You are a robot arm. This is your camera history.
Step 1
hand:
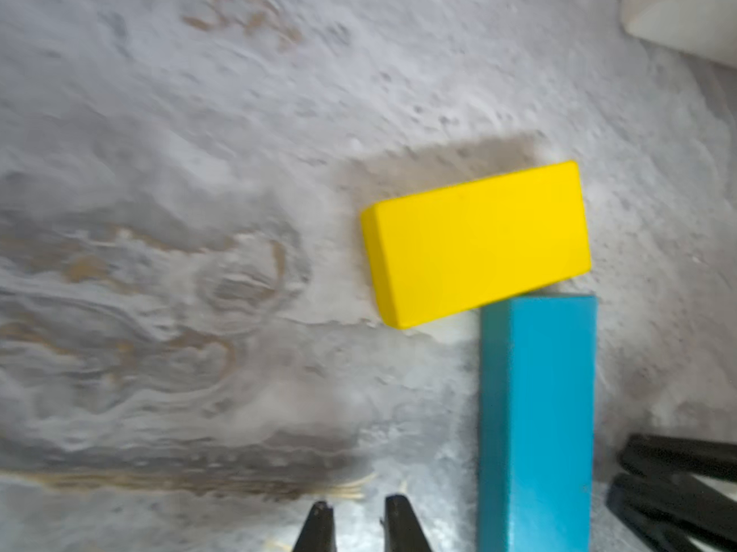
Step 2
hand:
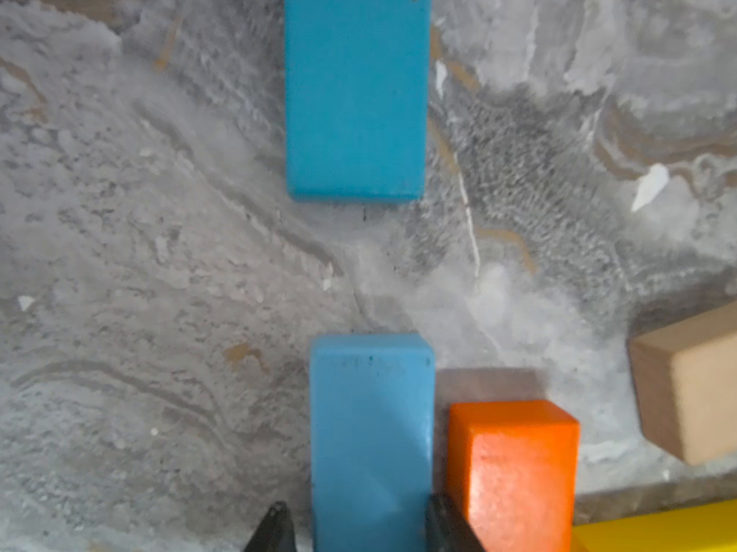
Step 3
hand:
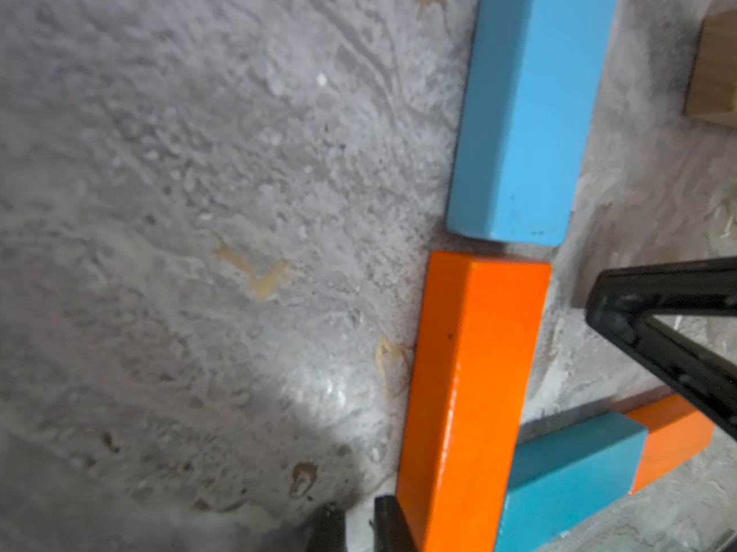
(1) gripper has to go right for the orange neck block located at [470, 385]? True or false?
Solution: True.
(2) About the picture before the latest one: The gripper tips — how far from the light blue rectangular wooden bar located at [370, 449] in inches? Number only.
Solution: 1
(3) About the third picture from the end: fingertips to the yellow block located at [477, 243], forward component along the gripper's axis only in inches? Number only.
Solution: 1
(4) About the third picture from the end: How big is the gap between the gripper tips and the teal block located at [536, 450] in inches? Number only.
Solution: 2
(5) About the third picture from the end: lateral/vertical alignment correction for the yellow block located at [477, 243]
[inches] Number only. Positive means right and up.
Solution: (1, 2)
